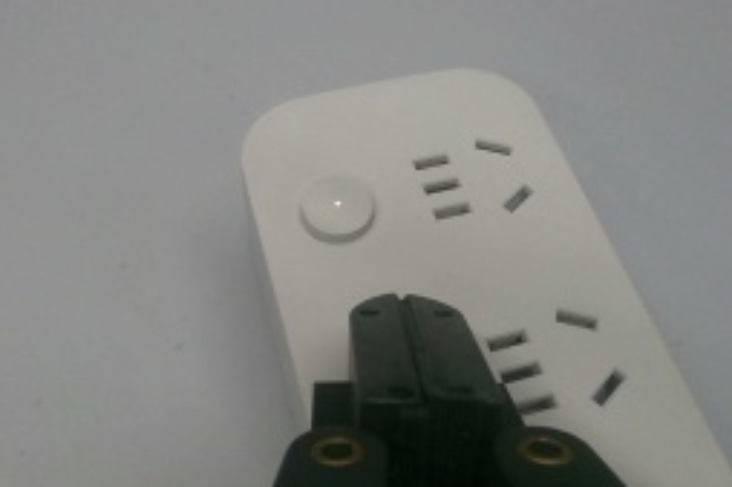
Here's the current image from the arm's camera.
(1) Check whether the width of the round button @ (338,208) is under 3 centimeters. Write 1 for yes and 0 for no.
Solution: 1
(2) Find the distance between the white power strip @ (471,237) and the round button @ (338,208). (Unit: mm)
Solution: 29 millimeters.
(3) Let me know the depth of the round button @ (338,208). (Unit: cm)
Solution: 13 centimeters.
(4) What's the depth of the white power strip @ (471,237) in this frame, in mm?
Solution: 133 millimeters.
